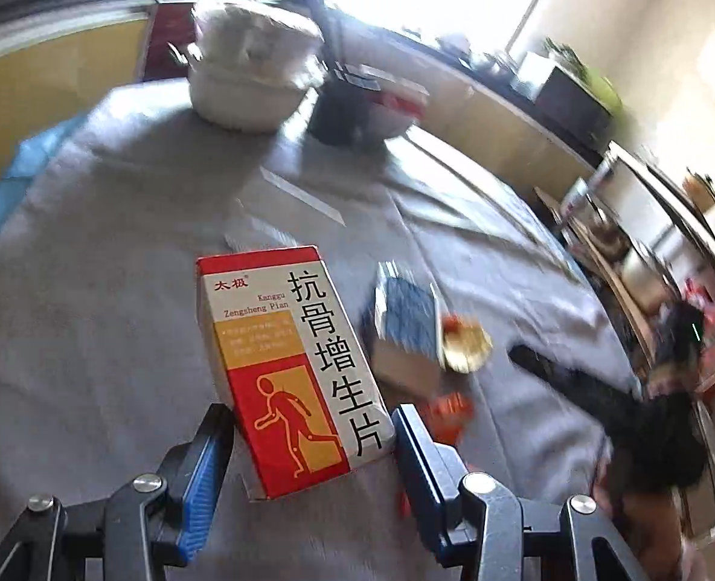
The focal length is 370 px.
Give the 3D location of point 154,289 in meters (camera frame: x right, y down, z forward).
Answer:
(-0.135, -0.002, 0.221)

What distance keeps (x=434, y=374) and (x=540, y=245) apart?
478mm

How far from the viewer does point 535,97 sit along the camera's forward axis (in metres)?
1.47

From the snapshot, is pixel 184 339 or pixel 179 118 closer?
pixel 184 339

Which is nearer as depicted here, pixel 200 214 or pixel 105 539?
pixel 105 539

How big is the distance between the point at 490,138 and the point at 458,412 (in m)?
1.58

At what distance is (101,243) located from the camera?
0.22 m

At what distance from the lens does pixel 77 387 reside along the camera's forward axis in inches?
6.08

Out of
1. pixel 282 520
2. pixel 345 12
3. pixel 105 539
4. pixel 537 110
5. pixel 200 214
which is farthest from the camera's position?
pixel 537 110

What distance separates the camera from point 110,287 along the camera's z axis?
204 millimetres

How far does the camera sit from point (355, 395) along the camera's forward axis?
0.364 feet

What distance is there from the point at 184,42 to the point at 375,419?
33.71 inches

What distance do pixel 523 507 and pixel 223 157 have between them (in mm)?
398

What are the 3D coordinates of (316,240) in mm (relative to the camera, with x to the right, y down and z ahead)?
(-36, -46, 331)

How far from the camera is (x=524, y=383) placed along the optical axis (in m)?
0.33

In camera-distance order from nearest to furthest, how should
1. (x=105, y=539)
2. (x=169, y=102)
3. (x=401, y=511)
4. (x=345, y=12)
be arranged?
(x=105, y=539)
(x=401, y=511)
(x=169, y=102)
(x=345, y=12)

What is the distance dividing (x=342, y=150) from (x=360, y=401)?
0.45 metres

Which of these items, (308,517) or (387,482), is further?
(387,482)

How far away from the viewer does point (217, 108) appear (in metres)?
0.39

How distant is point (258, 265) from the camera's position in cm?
12.0

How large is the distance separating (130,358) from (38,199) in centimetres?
17.8

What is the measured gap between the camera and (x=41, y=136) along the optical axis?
0.27m

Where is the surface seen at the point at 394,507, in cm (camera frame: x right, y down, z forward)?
(2.5, 12.7, 19.2)
